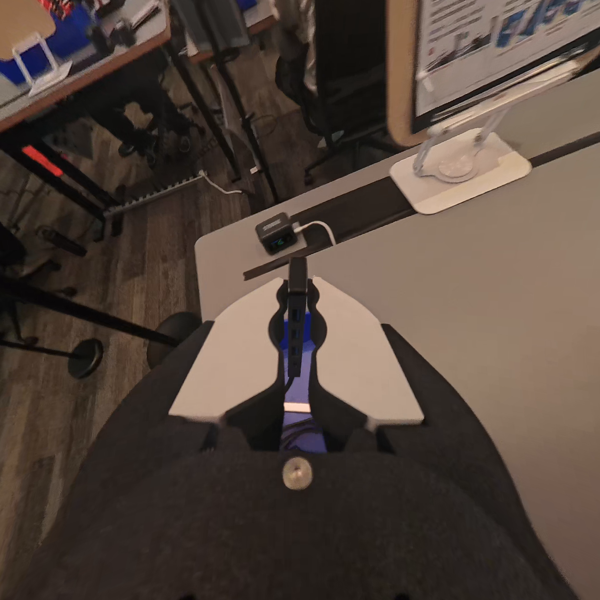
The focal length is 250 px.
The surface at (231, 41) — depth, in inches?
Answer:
about 34.3 inches
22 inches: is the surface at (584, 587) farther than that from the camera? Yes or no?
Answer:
no
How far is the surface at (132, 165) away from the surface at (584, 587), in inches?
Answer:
about 125.2 inches
